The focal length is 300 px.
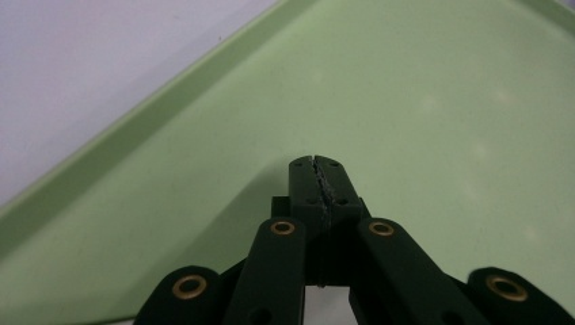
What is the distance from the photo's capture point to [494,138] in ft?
0.50

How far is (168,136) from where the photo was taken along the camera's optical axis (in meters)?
0.11

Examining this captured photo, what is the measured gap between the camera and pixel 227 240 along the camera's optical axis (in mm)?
103

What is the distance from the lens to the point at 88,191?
98mm

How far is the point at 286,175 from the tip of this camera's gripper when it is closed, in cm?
1.1

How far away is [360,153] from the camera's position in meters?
0.13

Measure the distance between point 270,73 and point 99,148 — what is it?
7.7 cm

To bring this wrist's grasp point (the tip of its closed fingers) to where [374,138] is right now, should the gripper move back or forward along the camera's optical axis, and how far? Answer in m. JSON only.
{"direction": "forward", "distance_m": 0.022}

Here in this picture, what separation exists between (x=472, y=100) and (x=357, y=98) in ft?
0.23

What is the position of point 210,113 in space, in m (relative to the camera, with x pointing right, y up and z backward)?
(-0.032, 0.021, -0.122)

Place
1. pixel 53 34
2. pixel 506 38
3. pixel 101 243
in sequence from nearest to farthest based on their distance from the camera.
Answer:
pixel 101 243 < pixel 53 34 < pixel 506 38

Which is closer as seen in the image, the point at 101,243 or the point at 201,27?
the point at 101,243

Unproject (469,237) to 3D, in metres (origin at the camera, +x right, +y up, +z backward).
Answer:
(0.078, -0.032, -0.124)

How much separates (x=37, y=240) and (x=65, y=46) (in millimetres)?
82

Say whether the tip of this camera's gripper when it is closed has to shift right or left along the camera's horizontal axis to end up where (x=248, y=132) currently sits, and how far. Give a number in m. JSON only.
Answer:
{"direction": "left", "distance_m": 0.026}

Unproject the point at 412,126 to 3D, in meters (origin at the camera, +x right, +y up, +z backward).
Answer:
(0.061, 0.018, -0.143)

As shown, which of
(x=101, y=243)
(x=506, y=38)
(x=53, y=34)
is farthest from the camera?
(x=506, y=38)

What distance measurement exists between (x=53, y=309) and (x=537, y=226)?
190 millimetres

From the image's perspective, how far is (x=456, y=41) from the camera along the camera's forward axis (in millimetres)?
179

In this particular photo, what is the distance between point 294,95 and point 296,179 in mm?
59

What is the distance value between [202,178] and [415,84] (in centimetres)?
11.9

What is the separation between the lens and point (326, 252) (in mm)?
79

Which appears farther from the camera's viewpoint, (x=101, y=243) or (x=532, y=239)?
(x=532, y=239)

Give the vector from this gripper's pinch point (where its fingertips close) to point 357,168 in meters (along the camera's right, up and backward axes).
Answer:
(0.020, 0.005, -0.013)

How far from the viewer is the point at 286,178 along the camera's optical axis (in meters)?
0.12

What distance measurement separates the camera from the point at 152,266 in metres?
0.10

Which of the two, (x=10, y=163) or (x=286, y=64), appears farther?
(x=286, y=64)
